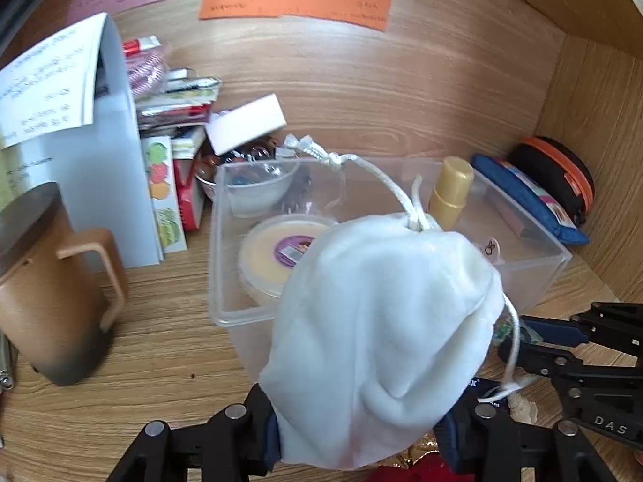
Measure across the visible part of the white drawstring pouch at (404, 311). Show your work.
Physical size: about 6.2 cm
Edges: (280, 298), (495, 322)
Apparent size = sqrt((495 - 280)^2 + (322 - 298)^2) = 216 px
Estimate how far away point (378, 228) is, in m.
0.07
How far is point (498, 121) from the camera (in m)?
0.37
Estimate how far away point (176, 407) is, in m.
0.14
